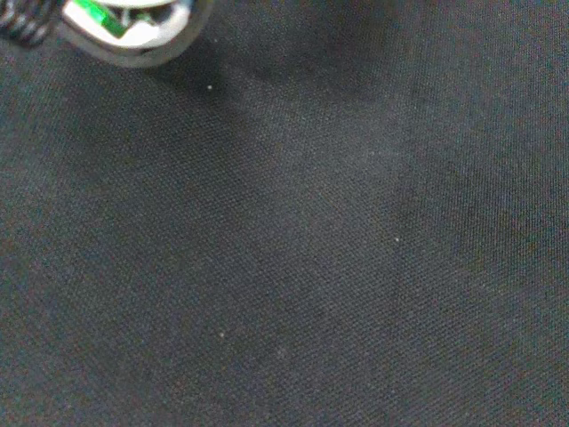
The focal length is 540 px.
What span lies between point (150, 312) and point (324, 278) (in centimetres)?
3.6

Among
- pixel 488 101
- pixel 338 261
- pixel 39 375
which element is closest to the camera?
pixel 39 375

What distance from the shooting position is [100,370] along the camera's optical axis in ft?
0.33

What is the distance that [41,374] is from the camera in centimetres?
9.8

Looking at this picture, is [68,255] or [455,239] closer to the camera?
[68,255]

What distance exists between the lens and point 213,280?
0.365ft

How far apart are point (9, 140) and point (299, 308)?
0.07 m

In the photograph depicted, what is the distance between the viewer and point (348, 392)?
0.11 metres

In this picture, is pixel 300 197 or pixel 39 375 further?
pixel 300 197

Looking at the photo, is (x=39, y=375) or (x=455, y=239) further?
(x=455, y=239)

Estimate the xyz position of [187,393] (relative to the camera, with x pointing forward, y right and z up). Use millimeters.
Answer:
(103, -19, -34)

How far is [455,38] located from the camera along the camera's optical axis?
149mm

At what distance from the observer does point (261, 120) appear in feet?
0.42

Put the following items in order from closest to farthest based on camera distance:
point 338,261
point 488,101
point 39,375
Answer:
1. point 39,375
2. point 338,261
3. point 488,101

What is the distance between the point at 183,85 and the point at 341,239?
0.166 ft

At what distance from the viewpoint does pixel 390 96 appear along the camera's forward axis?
13.8 cm

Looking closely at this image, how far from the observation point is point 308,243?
0.389ft

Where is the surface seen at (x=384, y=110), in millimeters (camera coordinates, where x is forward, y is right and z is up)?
(136, 24, 26)

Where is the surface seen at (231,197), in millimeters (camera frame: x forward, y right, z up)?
(118, -12, 4)

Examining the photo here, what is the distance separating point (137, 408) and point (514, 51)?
132 millimetres

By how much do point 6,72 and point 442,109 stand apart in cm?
10.2

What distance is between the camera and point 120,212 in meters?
0.11

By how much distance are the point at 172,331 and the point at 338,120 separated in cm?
6.3
